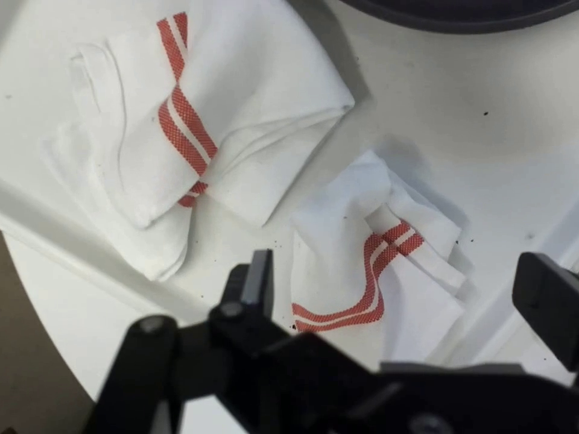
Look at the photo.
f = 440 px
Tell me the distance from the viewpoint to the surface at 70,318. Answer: 37.7 cm.
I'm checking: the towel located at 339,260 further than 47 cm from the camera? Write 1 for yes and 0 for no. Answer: 0
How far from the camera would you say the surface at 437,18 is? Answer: 26.3 cm.
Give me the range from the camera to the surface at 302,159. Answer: 32.0 cm.
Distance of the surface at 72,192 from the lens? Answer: 33.3 cm.
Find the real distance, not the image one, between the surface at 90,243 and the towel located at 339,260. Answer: 19.9 cm.
